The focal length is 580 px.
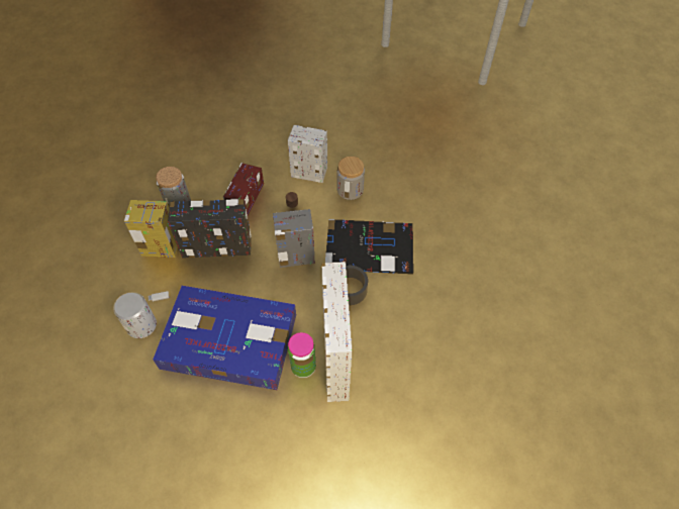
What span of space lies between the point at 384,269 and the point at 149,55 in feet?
3.878

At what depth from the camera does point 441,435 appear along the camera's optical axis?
1328 mm

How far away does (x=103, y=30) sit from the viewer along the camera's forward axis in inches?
83.58

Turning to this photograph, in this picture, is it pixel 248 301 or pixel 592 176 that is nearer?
pixel 248 301

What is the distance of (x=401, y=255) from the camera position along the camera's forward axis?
1.589 metres

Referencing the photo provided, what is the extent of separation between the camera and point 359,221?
165.0 centimetres

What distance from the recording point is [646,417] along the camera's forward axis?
1.353 meters

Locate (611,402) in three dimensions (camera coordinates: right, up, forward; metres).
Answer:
(0.649, -0.353, 1.373)

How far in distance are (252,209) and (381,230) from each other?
0.377 metres

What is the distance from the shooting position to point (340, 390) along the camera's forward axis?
4.300 ft

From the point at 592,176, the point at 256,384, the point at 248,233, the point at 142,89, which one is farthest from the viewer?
the point at 142,89

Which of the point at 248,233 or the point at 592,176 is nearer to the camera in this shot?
the point at 248,233

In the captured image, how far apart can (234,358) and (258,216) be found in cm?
46.2

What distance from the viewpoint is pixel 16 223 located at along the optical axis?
1.648 m

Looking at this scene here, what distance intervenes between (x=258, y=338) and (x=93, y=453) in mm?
435

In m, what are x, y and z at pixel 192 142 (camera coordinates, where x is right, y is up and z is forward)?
(-0.456, 0.347, 1.824)

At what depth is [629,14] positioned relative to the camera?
2218 millimetres

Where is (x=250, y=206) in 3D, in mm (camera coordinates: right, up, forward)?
(-254, 136, 1665)

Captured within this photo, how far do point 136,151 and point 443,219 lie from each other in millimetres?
951

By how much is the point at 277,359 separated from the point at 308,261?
31.0 cm

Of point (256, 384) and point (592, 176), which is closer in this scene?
point (256, 384)

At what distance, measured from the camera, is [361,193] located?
1698 mm

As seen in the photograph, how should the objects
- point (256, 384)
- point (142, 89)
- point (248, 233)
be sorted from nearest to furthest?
1. point (256, 384)
2. point (248, 233)
3. point (142, 89)
